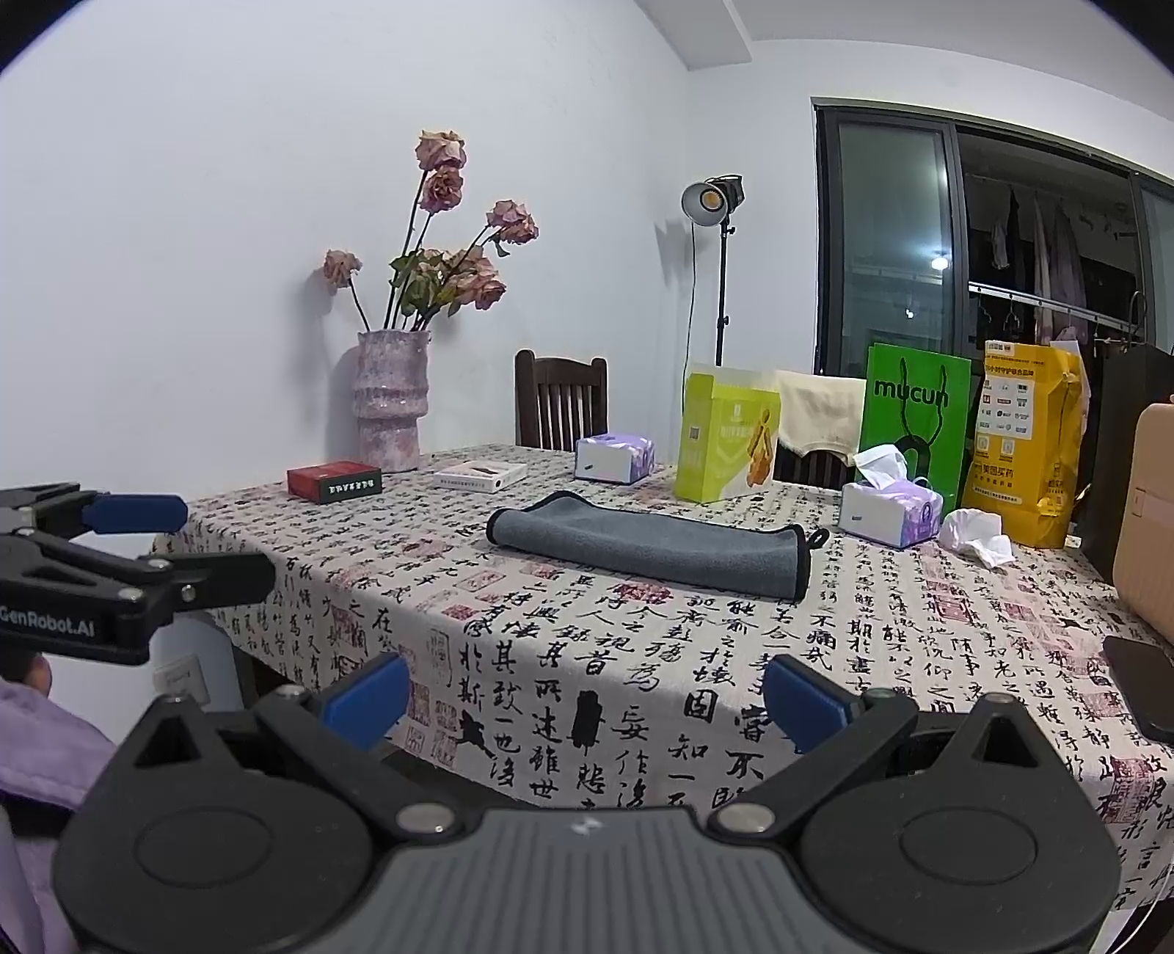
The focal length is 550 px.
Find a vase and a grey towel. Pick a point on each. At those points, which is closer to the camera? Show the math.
Vase: at (393, 359), depth ≈ 83.9 cm
Grey towel: at (564, 528), depth ≈ 50.8 cm
Comparison: 50.8 < 83.9
Closer: grey towel
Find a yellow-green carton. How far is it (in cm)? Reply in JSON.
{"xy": [731, 409], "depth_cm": 77.5}
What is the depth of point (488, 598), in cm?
41.8
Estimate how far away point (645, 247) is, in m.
1.886
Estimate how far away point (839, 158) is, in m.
1.887
